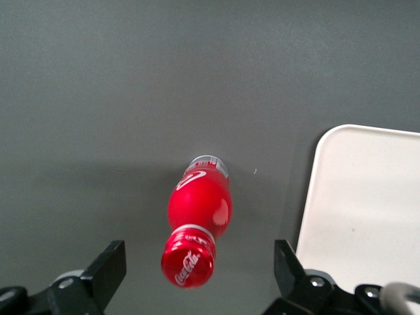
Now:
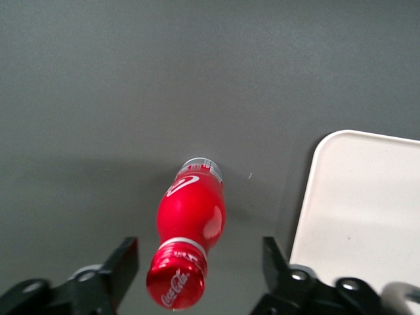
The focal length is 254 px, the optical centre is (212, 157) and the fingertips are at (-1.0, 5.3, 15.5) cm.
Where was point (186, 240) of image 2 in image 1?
[196, 226]
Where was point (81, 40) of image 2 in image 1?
[91, 47]
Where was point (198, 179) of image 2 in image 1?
[205, 174]
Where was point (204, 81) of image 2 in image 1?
[208, 82]
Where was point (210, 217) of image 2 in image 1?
[217, 208]
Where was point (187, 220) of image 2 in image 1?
[196, 209]
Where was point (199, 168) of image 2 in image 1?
[205, 164]
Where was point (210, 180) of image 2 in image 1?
[216, 175]
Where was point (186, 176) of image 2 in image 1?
[193, 171]
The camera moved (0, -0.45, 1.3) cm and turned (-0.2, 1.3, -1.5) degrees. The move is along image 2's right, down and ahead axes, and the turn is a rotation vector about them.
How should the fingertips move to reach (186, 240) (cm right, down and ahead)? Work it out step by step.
In image 1: (196, 226)
Lens distortion: small, but there's too little parallax to triangulate reliably
Estimated depth: about 13.5 cm
Right of the camera = (x - centre x) * depth / focal length = (186 - 212) * 13.5 / 254 = -1.4 cm
Down from the camera = (y - centre y) * depth / focal length = (240 - 157) * 13.5 / 254 = 4.4 cm
From the fingertips = (right, down, depth) - fingertips = (-1.4, 4.4, 13.5) - (-1.0, 5.3, 15.5) = (-0.4, -0.9, -2.0) cm
Would the fingertips close on that exact spot? maybe
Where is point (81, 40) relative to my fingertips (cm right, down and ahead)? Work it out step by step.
In image 1: (91, 47)
Lens distortion: small
Corrected for the turn = (91, 47) rotated by (0.2, -1.3, 1.5) degrees = (87, 41)
Shift in x = 87 - 81 = 6 px, too small to triangulate
Estimated depth: about 26.8 cm
Right of the camera: about -14.1 cm
Down from the camera: about -12.6 cm
From the fingertips = (right, down, depth) - fingertips = (-14.1, -12.6, 26.8) - (-1.0, 5.3, 15.5) = (-13.1, -17.9, 11.3) cm
Would the fingertips close on that exact spot? no
